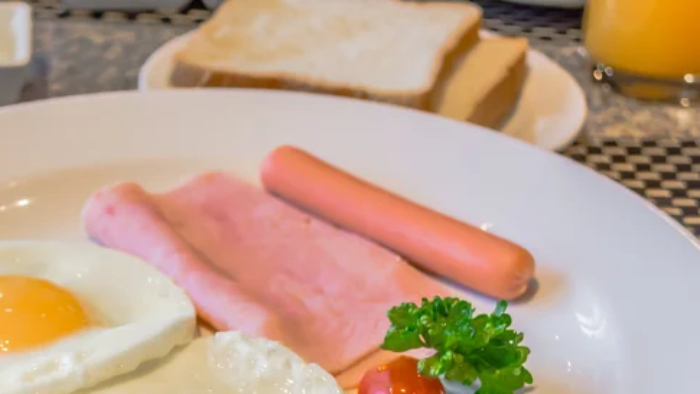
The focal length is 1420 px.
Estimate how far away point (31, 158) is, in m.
0.447
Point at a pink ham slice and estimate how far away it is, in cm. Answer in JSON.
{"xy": [263, 266], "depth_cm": 41.3}
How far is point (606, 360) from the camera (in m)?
0.376
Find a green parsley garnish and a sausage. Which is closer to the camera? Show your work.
Green parsley garnish: at (462, 345), depth ≈ 35.8 cm
Sausage: at (400, 224), depth ≈ 41.2 cm
Compare the depths: 35.8 < 41.2
Closer: green parsley garnish
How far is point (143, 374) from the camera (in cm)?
36.2
